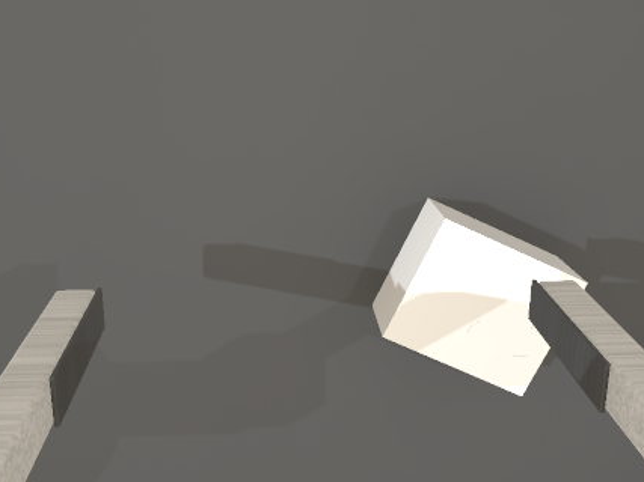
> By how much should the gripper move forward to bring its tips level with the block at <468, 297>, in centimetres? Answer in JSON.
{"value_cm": 1.6}
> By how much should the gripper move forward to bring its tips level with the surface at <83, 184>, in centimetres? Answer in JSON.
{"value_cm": 3.7}
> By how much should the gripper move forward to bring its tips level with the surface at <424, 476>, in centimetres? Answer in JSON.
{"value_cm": 3.1}
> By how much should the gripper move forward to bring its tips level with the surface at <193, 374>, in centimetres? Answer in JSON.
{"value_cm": 3.3}
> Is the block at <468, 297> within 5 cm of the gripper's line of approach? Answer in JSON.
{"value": true}
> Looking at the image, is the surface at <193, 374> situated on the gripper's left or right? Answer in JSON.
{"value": "left"}
